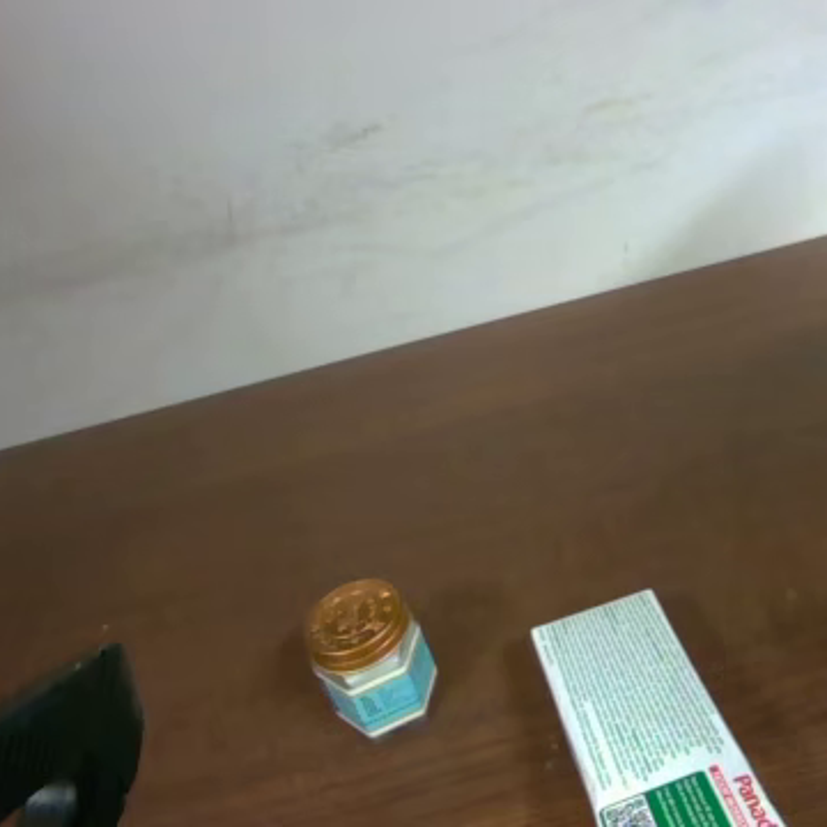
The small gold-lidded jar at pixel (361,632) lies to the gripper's left.
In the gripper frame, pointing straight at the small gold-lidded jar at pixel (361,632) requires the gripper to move down.
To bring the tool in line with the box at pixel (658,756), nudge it right.
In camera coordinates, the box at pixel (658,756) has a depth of 22.8 centimetres.
